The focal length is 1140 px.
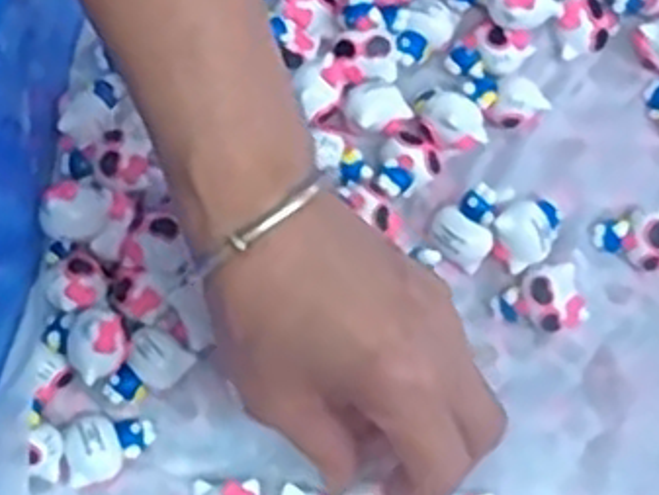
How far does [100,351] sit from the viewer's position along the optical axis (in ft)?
1.35

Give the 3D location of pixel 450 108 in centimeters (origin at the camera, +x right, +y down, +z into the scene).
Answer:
(4.8, -5.5, 45.5)

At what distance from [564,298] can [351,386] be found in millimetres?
127

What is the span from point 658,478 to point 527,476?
0.160 ft

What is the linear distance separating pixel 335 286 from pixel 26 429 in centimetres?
13.6

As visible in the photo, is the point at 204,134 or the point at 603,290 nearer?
the point at 204,134

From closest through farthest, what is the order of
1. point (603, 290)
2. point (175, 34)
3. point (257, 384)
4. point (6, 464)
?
1. point (175, 34)
2. point (257, 384)
3. point (6, 464)
4. point (603, 290)

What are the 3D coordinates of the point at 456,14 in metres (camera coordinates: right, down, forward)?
(0.053, -0.098, 0.481)

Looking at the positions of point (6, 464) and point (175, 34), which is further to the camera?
point (6, 464)

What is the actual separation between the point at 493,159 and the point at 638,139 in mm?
62

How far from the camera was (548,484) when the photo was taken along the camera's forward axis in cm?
44.0

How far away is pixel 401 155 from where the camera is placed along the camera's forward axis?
45.9 cm

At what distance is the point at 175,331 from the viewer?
43.8 cm

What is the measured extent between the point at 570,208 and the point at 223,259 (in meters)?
0.18

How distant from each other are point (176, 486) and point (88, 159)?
0.13m

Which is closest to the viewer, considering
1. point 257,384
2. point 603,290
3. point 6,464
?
point 257,384

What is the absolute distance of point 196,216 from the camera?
1.135ft

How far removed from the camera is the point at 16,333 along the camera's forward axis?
422 mm

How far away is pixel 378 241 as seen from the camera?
0.37m

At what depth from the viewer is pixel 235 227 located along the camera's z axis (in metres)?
0.34

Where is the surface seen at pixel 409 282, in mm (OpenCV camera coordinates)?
(25, 11, 364)

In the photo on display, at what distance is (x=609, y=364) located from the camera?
1.493 feet
